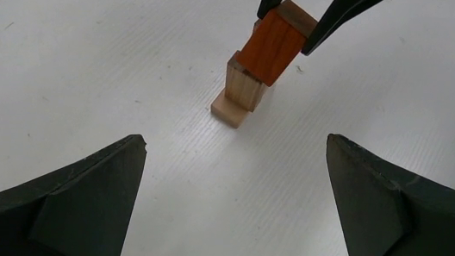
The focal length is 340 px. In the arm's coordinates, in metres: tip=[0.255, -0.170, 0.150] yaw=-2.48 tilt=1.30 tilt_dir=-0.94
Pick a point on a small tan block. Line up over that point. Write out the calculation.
Small tan block: at (225, 109)
Spot straight below the gripper: (226, 192)
Gap right in the image ≈ -0.002 m
Gap up in the image ≈ 0.069 m
Image right, in the arm's axes = (cos(yaw), sin(yaw)) = (cos(-2.48), sin(-2.48)) = (-0.789, -0.614)
Image up, in the arm's axes = (-sin(yaw), cos(yaw)) = (0.614, -0.789)
Move = gap right × image right + gap up × image up = -0.002 × (-0.789, -0.614) + 0.069 × (0.614, -0.789) = (0.044, -0.053) m
Goal = tip + move = (0.255, -0.170) + (0.044, -0.053) = (0.299, -0.223) m
Distance to move = √(0.044² + (-0.053)²) = 0.069 m
Lined up to begin with (within 0.02 m)? 0.069 ≥ 0.02, so no
